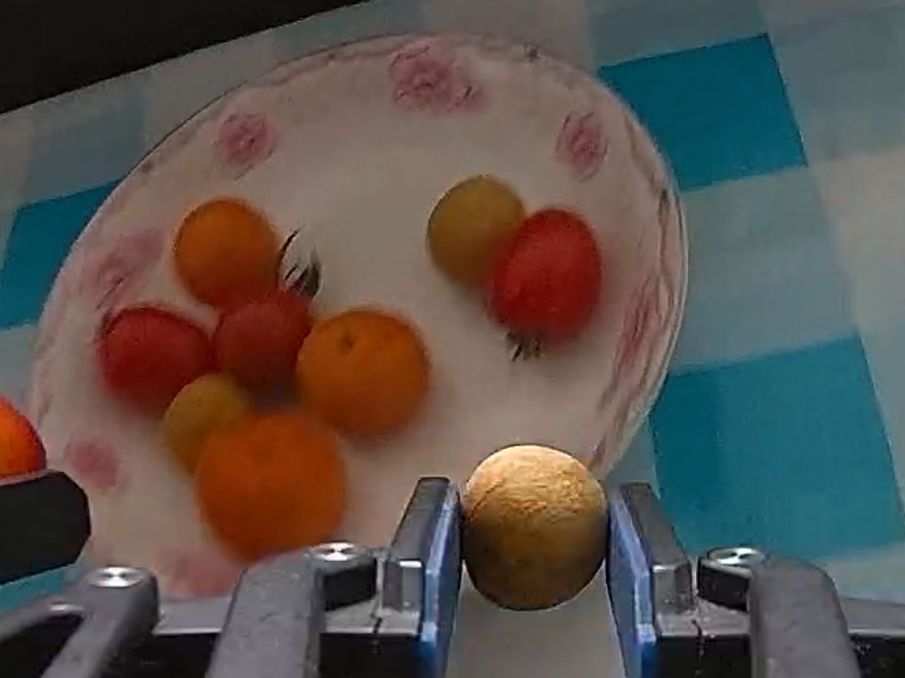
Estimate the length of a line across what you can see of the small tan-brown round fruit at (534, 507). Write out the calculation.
True size: about 2.2 cm
Opposite edges: (534, 446), (534, 609)
Apparent size = 609 - 446 = 163 px
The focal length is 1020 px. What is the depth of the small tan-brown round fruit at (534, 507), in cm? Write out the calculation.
Depth = focal length * true size / apparent size = 1020 * 2.2 / 163 = 13.8 cm
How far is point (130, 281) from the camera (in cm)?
29.5
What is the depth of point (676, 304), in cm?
22.5
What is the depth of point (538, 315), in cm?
24.9
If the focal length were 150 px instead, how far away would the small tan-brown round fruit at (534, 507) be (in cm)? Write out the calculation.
Depth = focal length * true size / apparent size = 150 * 2.2 / 163 = 2.0 cm
